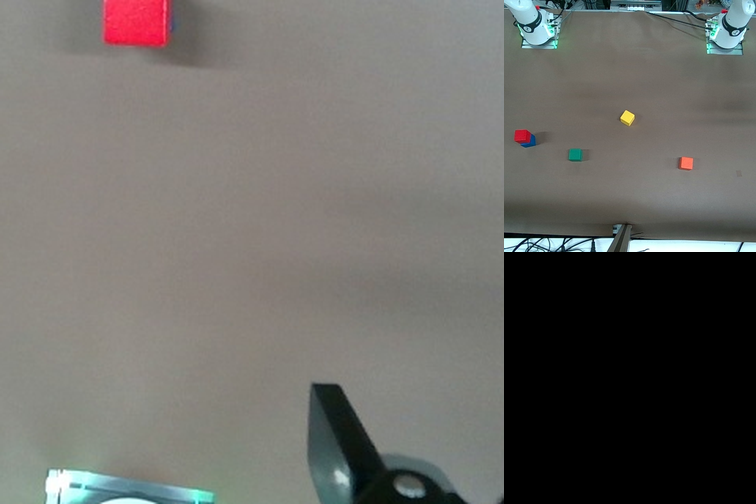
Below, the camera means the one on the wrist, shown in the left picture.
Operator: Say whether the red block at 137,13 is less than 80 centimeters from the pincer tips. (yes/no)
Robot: Yes.
